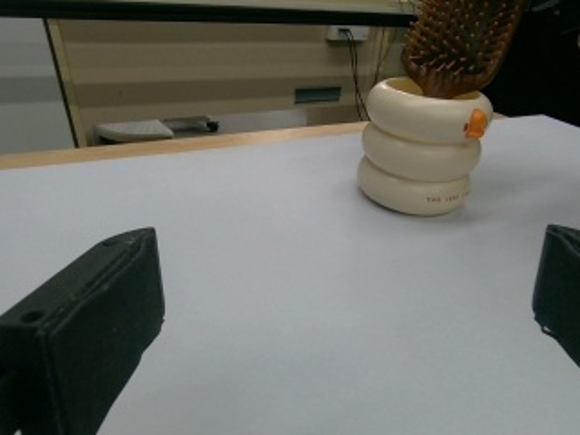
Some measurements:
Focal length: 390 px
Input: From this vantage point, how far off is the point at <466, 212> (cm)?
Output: 34.0 cm
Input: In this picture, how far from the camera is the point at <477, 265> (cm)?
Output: 27.5 cm
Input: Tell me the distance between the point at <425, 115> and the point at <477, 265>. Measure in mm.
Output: 115 mm
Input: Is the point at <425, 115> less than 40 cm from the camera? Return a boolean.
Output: true
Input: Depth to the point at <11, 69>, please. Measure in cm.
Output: 113.6 cm
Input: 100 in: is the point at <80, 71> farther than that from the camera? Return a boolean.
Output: false
